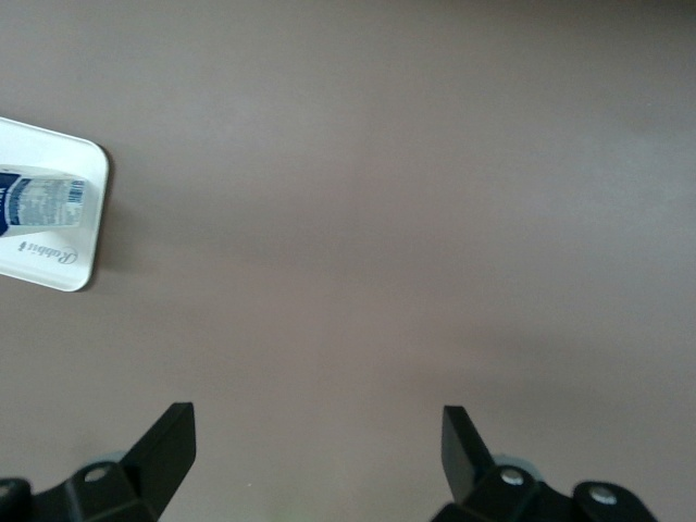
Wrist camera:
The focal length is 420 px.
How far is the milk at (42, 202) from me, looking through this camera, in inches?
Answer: 21.0 inches
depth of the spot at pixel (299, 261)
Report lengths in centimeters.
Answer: 59.4 centimeters
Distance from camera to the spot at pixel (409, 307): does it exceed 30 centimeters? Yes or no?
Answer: Yes
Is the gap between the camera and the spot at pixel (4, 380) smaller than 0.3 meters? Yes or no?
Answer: No
